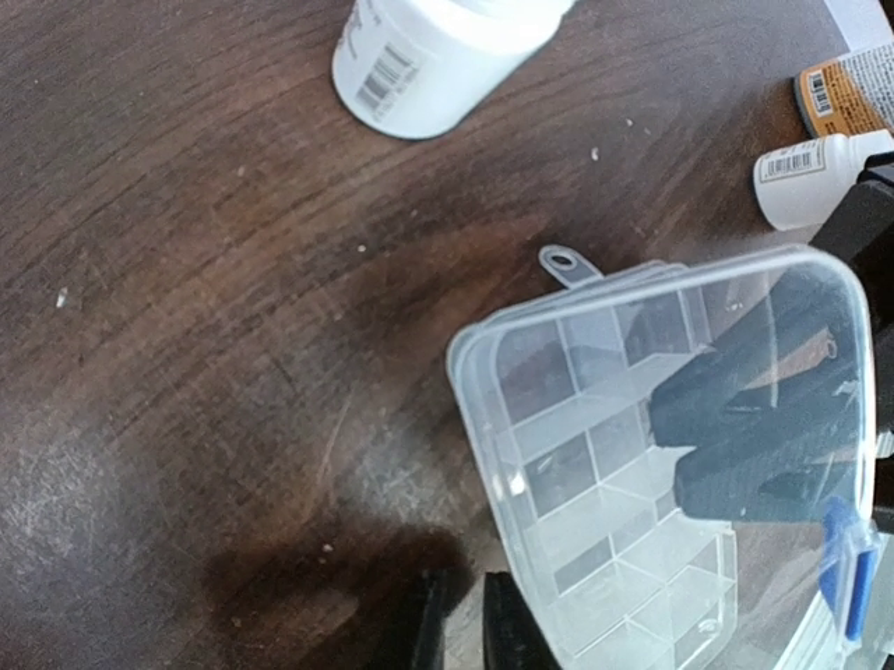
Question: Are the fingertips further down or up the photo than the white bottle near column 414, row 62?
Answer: down

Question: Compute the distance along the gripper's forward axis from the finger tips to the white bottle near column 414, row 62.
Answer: 0.7 in

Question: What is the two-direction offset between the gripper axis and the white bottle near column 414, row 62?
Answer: left 0.4 in and up 4.0 in

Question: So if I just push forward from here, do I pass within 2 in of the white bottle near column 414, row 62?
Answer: no

